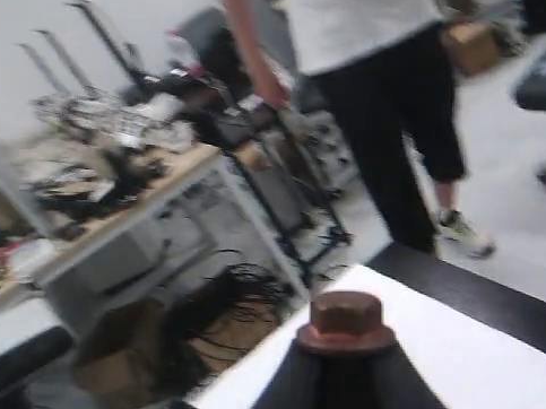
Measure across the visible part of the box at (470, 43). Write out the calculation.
True size ≈ 29.0 cm
Edge pixels: (461, 24), (484, 70)
Size in pixels = √((484 − 461)² + (70 − 24)²) = 51 px
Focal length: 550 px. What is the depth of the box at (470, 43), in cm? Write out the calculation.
Distance = focal length × true size / size in pixels = 550 × 29.0 / 51 = 312.7 cm
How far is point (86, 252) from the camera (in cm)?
167.2
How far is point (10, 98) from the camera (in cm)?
338.0
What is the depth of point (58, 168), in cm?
249.8
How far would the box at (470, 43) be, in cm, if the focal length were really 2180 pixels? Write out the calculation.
Distance = focal length × true size / size in pixels = 2180 × 29.0 / 51 = 1239.6 cm
